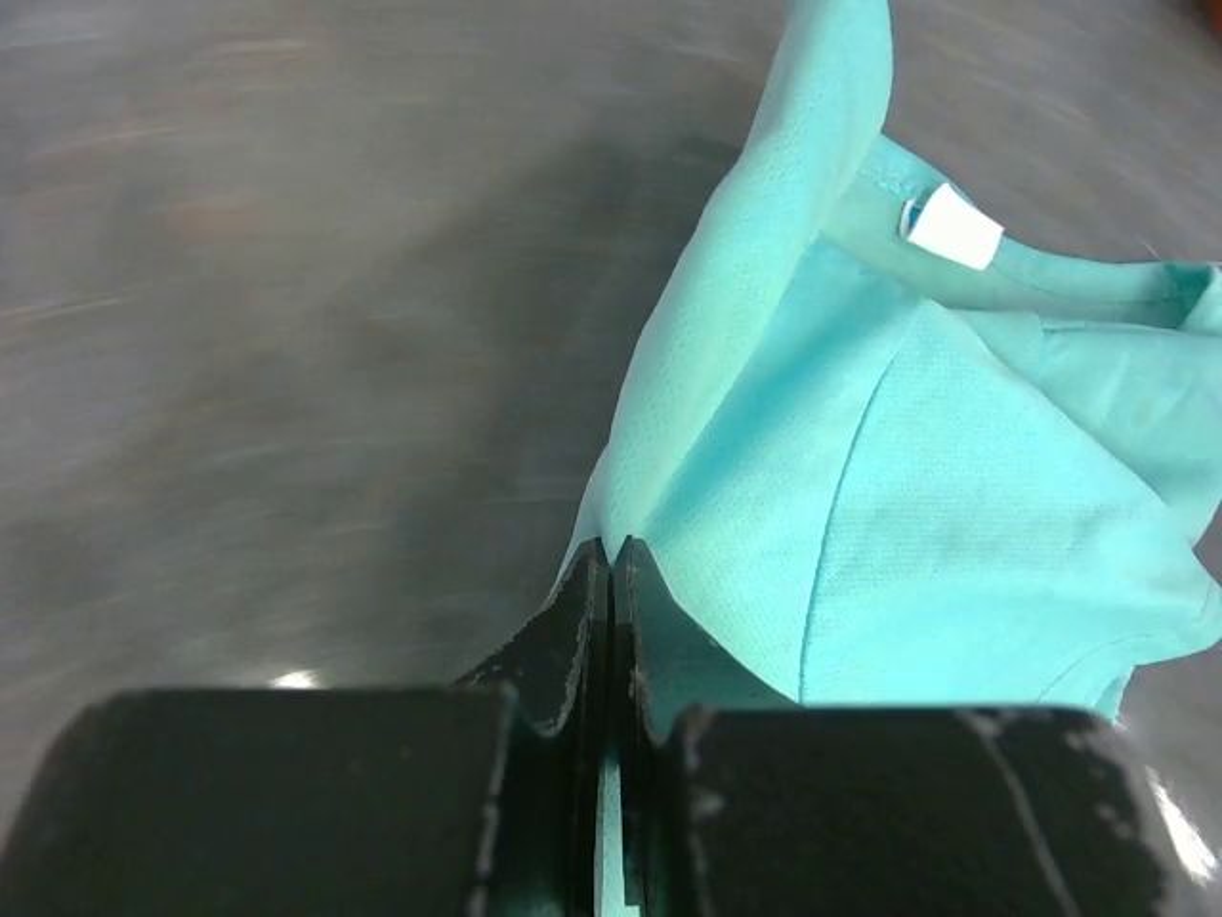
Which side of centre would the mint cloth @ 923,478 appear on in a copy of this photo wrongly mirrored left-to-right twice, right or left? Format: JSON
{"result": "right"}
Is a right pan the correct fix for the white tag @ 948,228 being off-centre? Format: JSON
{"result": "yes"}
